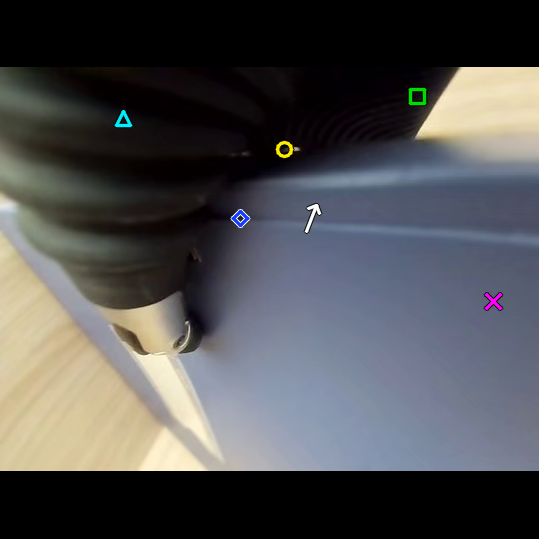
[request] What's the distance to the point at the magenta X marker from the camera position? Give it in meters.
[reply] roughly 0.049 m
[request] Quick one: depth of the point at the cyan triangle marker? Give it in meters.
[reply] roughly 0.046 m
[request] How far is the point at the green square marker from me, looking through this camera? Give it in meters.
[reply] roughly 0.066 m
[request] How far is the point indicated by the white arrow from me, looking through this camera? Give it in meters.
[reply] roughly 0.056 m
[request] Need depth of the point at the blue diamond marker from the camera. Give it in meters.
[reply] roughly 0.067 m
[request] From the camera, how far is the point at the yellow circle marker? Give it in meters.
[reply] roughly 0.069 m
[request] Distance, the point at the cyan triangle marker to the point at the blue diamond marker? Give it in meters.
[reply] roughly 0.030 m
